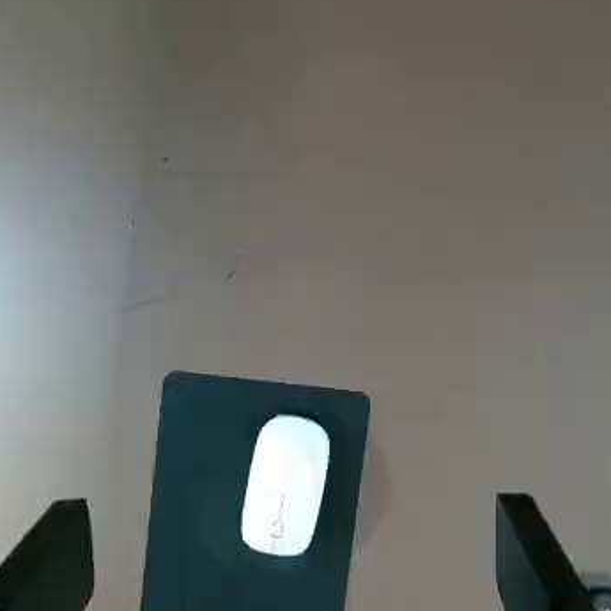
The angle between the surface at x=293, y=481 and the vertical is 88 deg.
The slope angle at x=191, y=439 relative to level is 0 deg.
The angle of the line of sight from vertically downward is 8 deg.
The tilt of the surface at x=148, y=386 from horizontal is 0 deg.
